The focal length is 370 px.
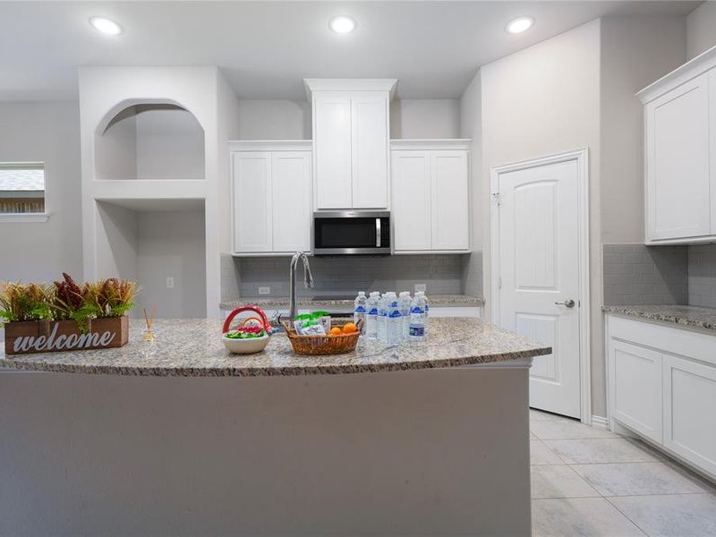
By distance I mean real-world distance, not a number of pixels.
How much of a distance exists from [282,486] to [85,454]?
2.52ft

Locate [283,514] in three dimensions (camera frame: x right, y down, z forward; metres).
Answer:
(-0.29, 0.94, 1.42)

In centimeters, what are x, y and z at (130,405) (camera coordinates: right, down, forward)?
(-87, 53, 141)

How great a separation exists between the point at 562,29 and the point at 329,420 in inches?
129

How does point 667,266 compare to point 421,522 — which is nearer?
point 421,522

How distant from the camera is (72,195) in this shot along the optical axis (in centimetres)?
388

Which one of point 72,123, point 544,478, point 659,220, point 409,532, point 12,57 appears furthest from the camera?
point 72,123

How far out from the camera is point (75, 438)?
1419mm

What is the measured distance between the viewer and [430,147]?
3.65 meters

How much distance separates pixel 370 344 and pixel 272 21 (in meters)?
2.51

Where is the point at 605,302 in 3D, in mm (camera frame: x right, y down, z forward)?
(1794, 243, 2711)

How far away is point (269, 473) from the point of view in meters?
1.42

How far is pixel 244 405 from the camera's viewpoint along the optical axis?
1.42 meters

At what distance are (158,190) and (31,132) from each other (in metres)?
1.90

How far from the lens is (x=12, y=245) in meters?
3.86

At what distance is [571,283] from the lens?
9.38ft

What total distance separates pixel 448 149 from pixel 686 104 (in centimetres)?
177

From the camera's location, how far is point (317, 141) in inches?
139

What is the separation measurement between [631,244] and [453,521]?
2.37 metres

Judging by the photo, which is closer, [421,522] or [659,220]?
[421,522]

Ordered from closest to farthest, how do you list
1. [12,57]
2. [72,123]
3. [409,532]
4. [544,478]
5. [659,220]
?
[409,532], [544,478], [659,220], [12,57], [72,123]

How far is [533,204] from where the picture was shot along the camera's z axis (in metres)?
3.04
